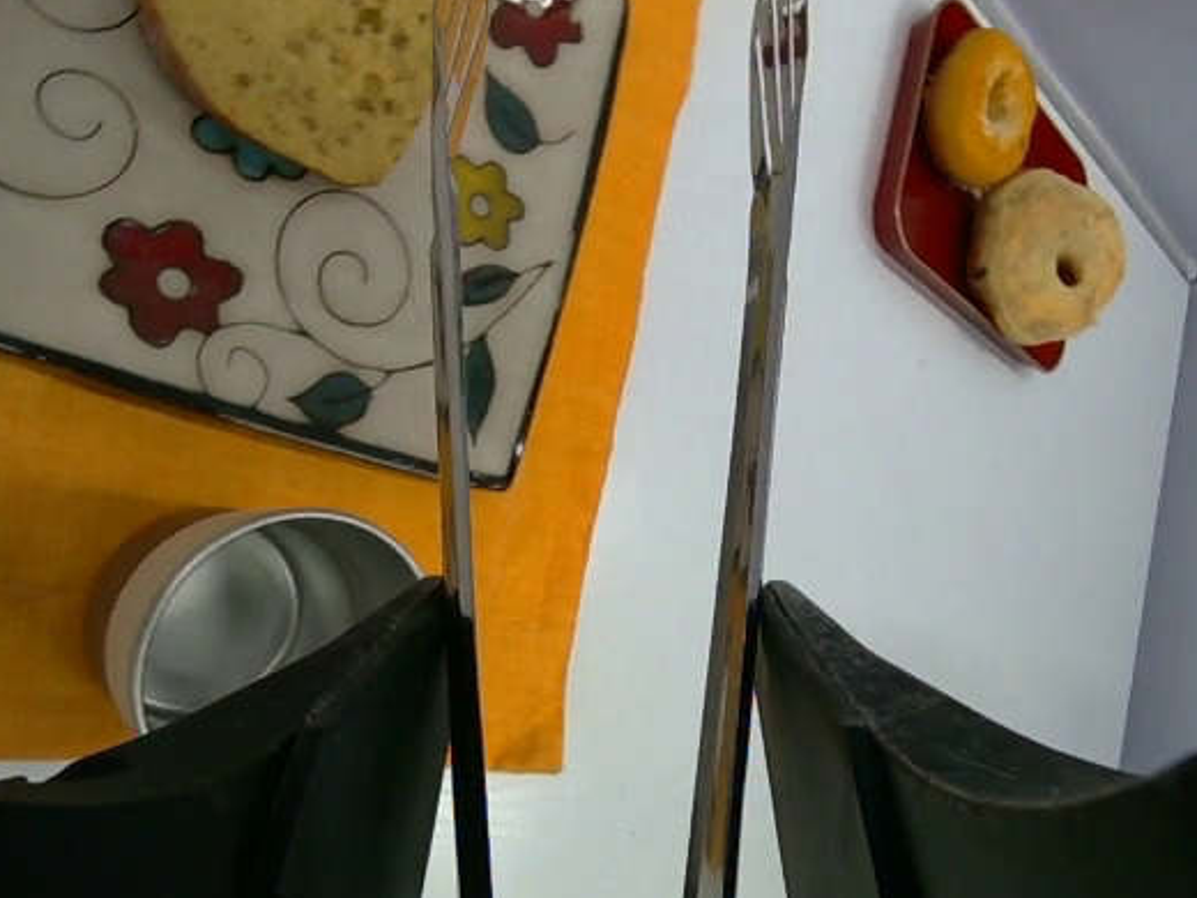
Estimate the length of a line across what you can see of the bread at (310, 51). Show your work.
Actual size ~ 7.9 cm
Opposite edges: (155, 51), (429, 51)
Size in pixels = 429 - 155 = 274 px
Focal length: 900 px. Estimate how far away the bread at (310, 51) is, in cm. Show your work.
Depth = focal length * actual size / size in pixels = 900 * 7.9 / 274 = 25.9 cm
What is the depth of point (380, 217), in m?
0.306
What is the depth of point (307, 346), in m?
0.289
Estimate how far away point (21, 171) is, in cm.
23.6
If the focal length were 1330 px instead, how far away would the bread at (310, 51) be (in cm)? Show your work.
Depth = focal length * actual size / size in pixels = 1330 * 7.9 / 274 = 38.3 cm
